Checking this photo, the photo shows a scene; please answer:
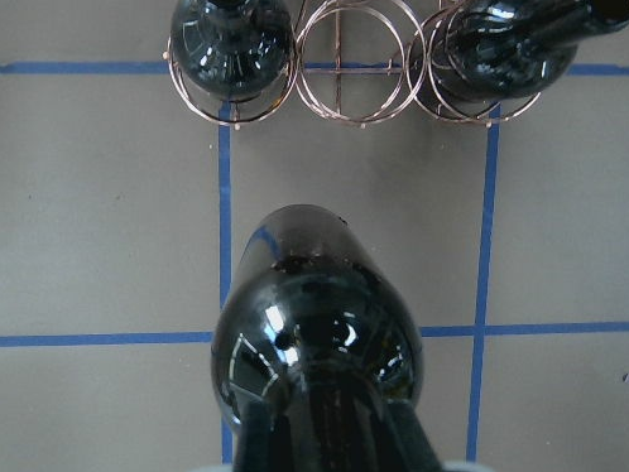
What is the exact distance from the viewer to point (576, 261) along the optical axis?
559 millimetres

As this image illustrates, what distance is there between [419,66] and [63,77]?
29.2 centimetres

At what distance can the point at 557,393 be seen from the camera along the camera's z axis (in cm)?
58.6

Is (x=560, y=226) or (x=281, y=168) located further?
(x=560, y=226)

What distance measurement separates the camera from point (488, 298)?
0.558 m

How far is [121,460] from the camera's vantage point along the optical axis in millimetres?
553

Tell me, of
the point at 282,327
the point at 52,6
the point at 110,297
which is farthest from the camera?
the point at 110,297

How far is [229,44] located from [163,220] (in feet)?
0.786

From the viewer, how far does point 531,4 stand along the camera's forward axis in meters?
0.316

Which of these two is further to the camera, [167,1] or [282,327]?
[167,1]

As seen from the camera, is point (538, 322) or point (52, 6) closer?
point (52, 6)

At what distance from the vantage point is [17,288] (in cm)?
50.8

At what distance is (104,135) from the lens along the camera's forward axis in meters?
0.488

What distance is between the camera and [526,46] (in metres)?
0.320

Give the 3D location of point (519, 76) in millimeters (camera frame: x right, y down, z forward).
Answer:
(118, -92, 340)

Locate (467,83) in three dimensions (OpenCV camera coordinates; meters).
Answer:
(0.098, -0.098, 0.376)

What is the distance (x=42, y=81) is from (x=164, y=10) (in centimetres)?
11.8

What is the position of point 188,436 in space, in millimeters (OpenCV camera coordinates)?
(-119, 190, 555)

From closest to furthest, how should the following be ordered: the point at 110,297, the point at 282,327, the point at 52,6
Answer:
the point at 282,327 → the point at 52,6 → the point at 110,297

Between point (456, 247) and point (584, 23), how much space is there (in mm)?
300

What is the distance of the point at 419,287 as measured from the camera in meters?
0.548

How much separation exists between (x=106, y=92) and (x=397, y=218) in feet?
0.904

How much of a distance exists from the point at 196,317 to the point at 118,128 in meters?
0.182
